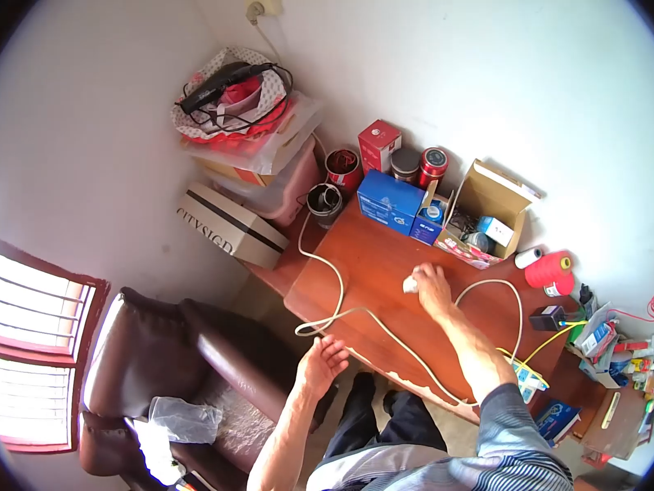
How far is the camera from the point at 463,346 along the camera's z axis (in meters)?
0.40

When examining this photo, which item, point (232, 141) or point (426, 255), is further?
point (426, 255)

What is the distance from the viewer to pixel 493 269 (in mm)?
624

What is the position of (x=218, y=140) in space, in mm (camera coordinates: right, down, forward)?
(-283, -273, 570)

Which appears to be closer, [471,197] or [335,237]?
[471,197]

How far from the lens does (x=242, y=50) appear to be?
53.5cm

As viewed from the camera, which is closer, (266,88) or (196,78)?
(266,88)

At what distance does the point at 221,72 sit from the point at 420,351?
91.9 cm

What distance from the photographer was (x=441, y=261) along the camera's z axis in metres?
0.67

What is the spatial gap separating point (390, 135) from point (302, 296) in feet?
1.58

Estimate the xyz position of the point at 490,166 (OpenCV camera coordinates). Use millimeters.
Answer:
(332, -162, 414)

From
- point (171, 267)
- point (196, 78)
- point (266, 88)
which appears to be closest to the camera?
point (266, 88)

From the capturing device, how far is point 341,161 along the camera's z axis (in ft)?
2.41

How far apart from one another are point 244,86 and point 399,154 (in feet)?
1.38

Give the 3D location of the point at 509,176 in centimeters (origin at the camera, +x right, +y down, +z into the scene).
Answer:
(36.8, -14.2, 39.7)

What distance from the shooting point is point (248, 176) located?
62.9cm

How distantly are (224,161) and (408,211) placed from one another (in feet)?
1.51

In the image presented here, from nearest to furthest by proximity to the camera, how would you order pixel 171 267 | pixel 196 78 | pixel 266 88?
1. pixel 266 88
2. pixel 196 78
3. pixel 171 267

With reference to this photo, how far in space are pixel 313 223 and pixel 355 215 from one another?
16.9cm

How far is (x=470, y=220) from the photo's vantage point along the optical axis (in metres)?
0.63

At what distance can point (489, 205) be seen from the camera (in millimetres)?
543

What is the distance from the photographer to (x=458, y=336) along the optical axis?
42.2 cm

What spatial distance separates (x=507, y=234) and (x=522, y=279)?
219 mm
